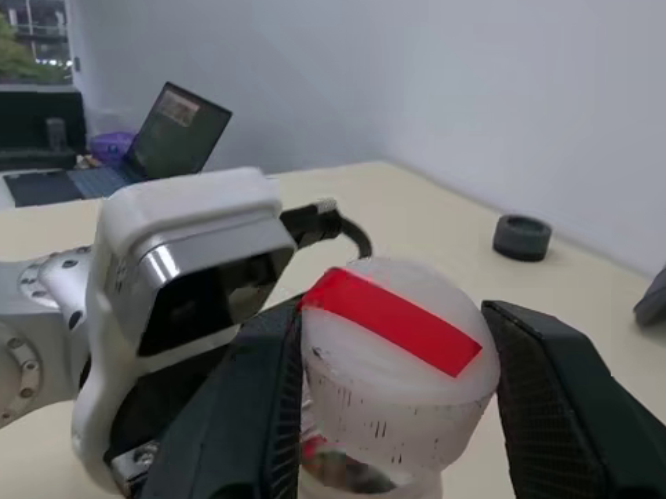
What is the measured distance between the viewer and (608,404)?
65 millimetres

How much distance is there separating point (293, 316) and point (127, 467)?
0.107 meters

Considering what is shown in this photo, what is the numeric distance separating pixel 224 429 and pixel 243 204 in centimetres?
8.7

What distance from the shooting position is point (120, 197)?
0.131 m

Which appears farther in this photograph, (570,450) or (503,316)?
(503,316)

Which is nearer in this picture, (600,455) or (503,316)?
(600,455)

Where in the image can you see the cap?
(390,350)

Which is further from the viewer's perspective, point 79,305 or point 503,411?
point 79,305

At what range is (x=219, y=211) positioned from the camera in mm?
139

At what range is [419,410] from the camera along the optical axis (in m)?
0.080

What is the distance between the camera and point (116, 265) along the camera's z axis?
134mm

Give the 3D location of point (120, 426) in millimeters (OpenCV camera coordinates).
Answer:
(-66, 55, 166)

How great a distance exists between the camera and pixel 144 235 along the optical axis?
0.421 ft

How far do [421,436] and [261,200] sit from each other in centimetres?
8.3

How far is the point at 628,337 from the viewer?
0.499 meters

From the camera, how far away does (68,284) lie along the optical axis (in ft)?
0.663

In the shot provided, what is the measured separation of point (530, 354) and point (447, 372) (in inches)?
0.49

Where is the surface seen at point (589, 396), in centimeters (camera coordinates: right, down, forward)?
(3.2, 1.8, 6.6)
